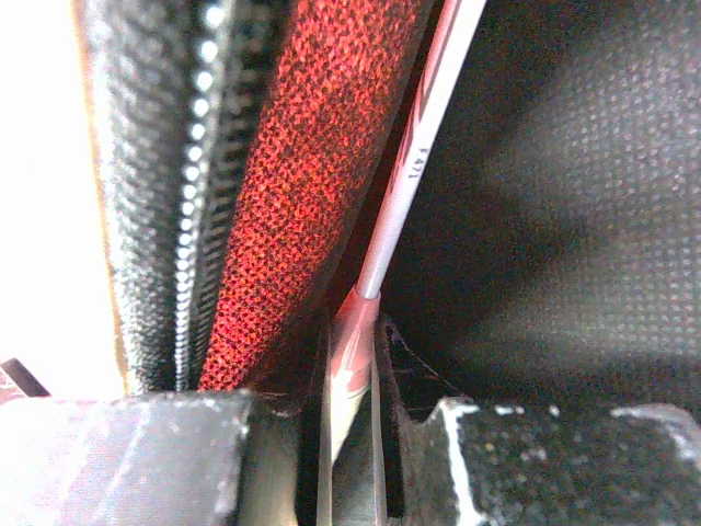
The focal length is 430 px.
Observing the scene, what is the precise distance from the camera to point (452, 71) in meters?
0.090

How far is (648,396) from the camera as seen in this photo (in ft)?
0.244

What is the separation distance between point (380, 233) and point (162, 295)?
6.5 centimetres

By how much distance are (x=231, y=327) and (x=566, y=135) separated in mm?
77

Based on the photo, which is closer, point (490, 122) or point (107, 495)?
point (107, 495)

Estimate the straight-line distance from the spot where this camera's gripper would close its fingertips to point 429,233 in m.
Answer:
0.043

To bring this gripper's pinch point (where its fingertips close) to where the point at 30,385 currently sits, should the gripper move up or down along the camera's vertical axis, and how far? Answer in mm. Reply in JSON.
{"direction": "down", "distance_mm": 25}

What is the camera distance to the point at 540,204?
0.294ft

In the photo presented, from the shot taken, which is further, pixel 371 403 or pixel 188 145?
pixel 371 403

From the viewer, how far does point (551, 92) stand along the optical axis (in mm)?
83

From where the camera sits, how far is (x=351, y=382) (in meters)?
0.130

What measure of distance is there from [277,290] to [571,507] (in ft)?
0.252

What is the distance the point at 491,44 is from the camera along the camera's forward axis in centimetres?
9.5

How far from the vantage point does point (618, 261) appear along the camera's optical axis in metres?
0.076

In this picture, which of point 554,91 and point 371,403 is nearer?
point 554,91

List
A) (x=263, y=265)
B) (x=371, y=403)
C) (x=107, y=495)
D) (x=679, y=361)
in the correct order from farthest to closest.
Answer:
(x=371, y=403) → (x=263, y=265) → (x=679, y=361) → (x=107, y=495)

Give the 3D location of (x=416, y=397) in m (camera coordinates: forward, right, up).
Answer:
(0.078, 0.010, -0.023)

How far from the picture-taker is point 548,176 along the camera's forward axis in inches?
3.43

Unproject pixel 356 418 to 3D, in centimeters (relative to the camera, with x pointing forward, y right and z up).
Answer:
(13.7, -0.1, -4.7)

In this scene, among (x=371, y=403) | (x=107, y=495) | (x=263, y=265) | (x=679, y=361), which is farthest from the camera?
(x=371, y=403)

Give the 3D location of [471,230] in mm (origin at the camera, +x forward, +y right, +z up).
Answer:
(110, 29, 10)

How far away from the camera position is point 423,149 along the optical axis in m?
0.100

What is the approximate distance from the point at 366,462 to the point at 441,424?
0.119 metres

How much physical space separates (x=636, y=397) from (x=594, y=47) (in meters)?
0.062

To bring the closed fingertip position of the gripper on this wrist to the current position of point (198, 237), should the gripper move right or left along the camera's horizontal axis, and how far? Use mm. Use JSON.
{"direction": "left", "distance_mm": 19}

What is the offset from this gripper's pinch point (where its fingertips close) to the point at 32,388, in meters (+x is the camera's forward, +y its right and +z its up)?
(0.007, -0.118, -0.026)

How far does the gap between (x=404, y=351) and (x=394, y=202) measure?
3.7cm
